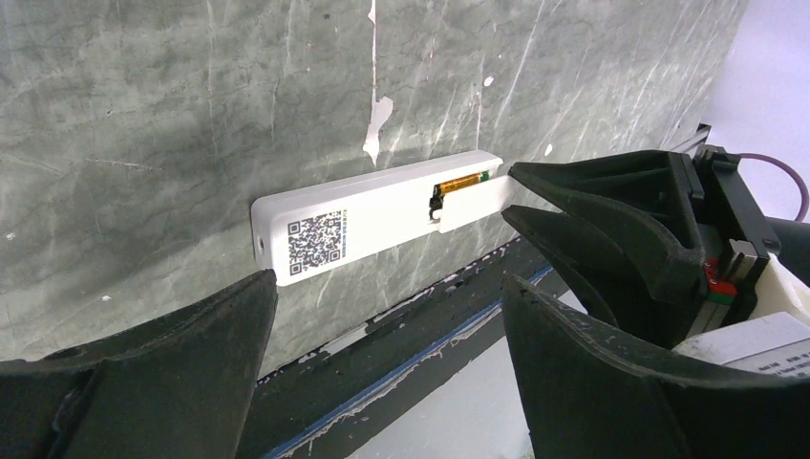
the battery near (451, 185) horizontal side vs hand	right
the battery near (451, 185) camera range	22.5 cm
